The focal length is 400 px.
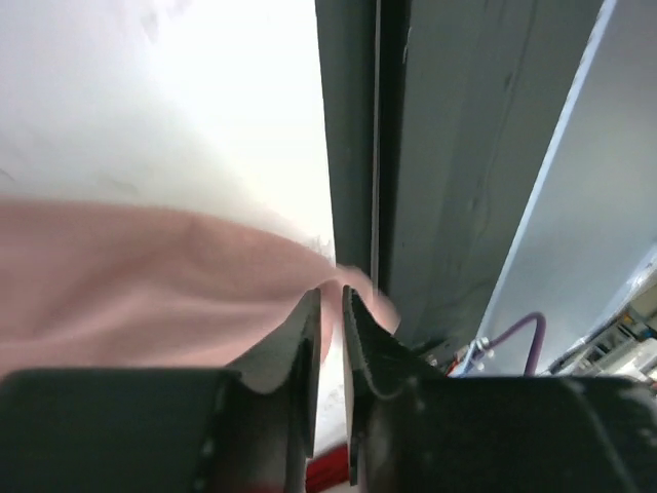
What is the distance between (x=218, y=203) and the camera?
0.517 ft

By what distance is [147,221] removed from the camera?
0.146 metres

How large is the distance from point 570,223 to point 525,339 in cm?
22.2

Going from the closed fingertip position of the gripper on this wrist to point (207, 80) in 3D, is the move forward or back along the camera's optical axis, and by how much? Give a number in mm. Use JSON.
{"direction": "back", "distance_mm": 23}

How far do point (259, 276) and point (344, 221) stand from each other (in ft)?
0.164

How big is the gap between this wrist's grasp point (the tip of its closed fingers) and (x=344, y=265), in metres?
0.078

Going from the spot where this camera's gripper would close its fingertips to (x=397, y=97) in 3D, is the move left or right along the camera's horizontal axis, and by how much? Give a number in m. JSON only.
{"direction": "right", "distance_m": 0.028}

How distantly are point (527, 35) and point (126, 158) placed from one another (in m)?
0.174

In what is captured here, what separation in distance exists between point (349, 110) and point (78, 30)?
0.093m

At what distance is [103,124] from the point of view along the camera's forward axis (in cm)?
11.9

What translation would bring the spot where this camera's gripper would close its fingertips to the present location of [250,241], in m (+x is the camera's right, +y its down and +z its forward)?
(-0.035, -0.021, 0.029)

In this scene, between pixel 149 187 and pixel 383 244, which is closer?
pixel 149 187

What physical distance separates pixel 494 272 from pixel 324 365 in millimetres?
156

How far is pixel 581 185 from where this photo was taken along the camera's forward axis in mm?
309

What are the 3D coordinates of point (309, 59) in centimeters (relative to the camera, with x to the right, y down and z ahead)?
(-0.9, -6.6, 13.9)

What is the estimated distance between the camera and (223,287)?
0.187 meters

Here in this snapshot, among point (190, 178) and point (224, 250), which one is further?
point (224, 250)

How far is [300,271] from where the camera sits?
201 mm

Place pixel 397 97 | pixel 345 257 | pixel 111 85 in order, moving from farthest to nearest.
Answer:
1. pixel 345 257
2. pixel 397 97
3. pixel 111 85

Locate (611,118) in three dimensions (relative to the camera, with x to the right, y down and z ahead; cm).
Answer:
(18.7, -8.8, 26.9)

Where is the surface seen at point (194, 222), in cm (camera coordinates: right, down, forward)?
(-5.5, -1.0, 15.8)

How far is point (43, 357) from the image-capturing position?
0.520ft

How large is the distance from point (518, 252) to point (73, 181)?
0.310 metres

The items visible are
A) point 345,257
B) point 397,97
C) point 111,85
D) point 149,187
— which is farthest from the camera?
point 345,257

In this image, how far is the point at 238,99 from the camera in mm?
135

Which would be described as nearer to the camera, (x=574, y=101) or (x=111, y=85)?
(x=111, y=85)

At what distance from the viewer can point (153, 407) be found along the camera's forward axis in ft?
0.106
